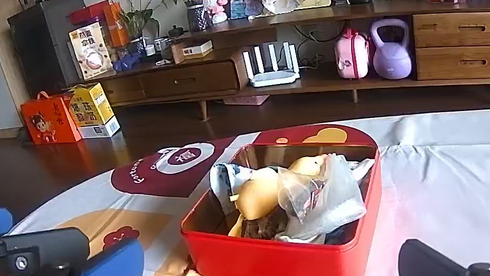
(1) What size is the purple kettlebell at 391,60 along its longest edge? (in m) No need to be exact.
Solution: 0.26 metres
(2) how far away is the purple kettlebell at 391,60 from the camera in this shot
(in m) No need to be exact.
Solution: 1.62 metres
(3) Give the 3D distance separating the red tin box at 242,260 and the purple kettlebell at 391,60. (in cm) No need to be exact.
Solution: 145 centimetres
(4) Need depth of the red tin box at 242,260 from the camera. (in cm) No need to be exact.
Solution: 36 centimetres
